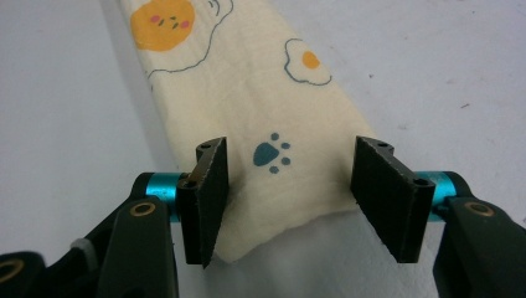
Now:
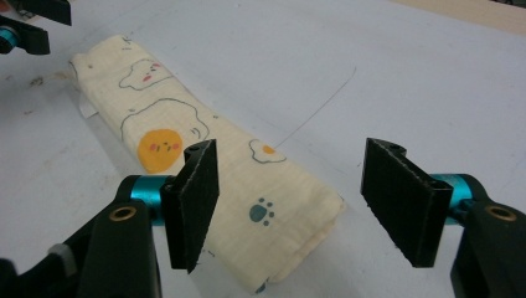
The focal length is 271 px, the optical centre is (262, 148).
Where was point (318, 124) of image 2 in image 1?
out of view
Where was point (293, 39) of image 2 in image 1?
out of view
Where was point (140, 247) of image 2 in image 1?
on the gripper
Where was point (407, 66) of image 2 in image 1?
out of view
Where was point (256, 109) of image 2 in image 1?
out of view
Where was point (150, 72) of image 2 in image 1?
out of view
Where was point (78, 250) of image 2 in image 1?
on the gripper
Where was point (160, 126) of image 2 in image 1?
out of view
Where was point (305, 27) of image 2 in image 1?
out of view
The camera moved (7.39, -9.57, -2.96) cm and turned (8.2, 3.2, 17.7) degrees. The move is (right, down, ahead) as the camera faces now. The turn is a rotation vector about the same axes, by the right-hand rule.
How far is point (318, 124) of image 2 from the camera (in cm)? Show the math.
Match in image 1: out of view, so can't triangulate
Depth by eye ≈ 21.5 cm
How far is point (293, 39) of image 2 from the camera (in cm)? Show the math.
Match in image 1: out of view, so can't triangulate
Depth by eye ≈ 28.4 cm
